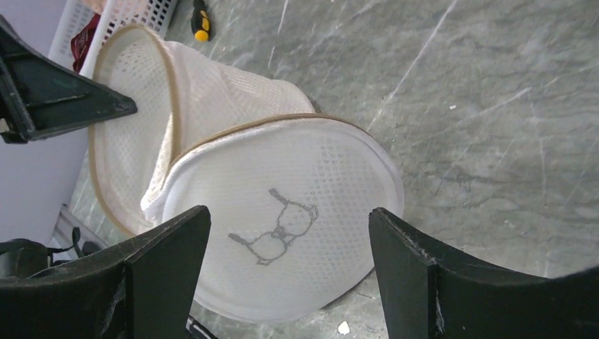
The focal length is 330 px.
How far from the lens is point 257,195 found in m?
0.193

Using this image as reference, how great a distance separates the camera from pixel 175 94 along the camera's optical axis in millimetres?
216

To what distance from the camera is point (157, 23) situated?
0.543m

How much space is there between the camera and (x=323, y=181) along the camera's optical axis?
19.3 centimetres

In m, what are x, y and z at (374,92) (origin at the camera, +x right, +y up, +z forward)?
(0.063, 0.066, 0.281)

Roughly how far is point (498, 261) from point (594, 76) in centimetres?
12.0

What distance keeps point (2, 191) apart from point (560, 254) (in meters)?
0.841

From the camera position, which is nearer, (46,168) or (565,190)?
(565,190)

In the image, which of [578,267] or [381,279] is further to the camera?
[578,267]

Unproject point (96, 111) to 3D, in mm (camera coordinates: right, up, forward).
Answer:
(-177, 51, 287)

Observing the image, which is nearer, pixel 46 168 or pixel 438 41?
pixel 438 41

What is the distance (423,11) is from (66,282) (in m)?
0.293

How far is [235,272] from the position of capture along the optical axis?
215 mm

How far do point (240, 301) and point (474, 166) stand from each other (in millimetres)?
182

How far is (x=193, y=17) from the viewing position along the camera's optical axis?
0.470 meters

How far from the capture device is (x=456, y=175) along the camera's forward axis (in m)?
0.224

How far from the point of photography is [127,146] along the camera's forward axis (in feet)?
0.990

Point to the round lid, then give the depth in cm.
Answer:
(294, 220), 20.3 cm
